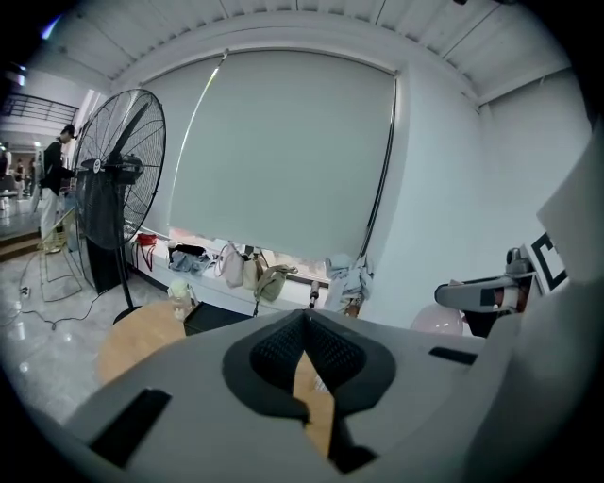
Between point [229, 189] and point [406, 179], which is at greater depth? point [229, 189]
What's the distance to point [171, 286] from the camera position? 16.3 inches
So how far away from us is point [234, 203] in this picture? 40.7 inches
